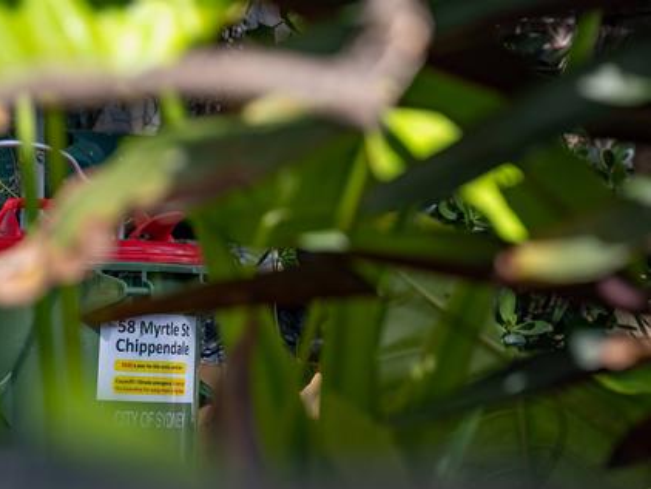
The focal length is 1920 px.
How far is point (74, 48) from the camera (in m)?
1.928
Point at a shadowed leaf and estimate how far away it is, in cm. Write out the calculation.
Pixel: (253, 292)
Edges: (84, 317), (358, 276)
Apparent size = √((358 − 84)² + (317 − 276)²) = 277 px
Real size ≈ 28.9 cm
Depth = focal length × real size ÷ apparent size = 1920 × 28.9 ÷ 277 = 200.3 cm
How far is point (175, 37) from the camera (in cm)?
189.2
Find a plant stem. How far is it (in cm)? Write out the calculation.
Pixel: (28, 159)
Edges: (23, 96), (33, 229)
Apparent size = √((33 − 23)² + (229 − 96)²) = 133 px
Real size ≈ 15.0 cm
Depth = focal length × real size ÷ apparent size = 1920 × 15.0 ÷ 133 = 216.5 cm
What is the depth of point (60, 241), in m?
1.690
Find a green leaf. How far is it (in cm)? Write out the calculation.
Pixel: (185, 168)
Edges: (56, 212), (337, 128)
Apparent size = √((337 − 56)² + (212 − 128)²) = 293 px
Real size ≈ 26.4 cm
Depth = focal length × real size ÷ apparent size = 1920 × 26.4 ÷ 293 = 173.0 cm
